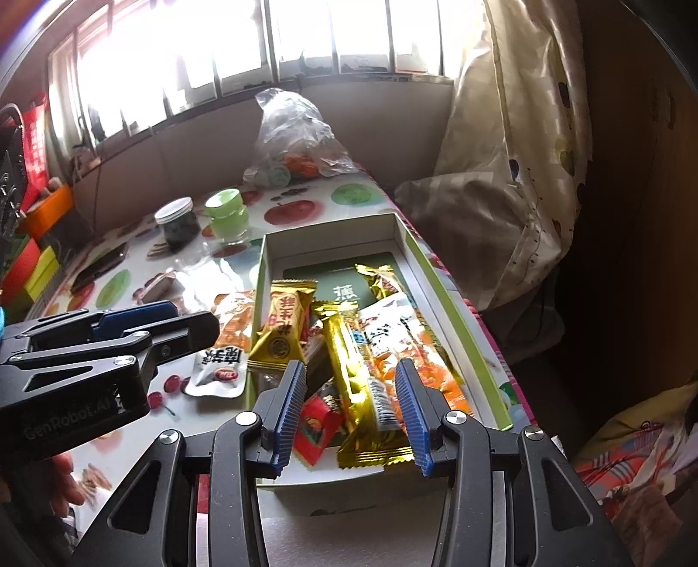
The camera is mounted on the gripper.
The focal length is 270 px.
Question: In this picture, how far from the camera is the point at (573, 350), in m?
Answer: approximately 0.587 m

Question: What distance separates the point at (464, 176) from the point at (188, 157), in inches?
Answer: approximately 25.4 in

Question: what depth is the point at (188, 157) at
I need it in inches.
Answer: approximately 19.8 in

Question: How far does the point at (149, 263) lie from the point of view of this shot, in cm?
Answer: approximately 34.7 cm

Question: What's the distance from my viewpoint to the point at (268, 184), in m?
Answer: approximately 0.487 m

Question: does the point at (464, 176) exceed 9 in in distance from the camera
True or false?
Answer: true

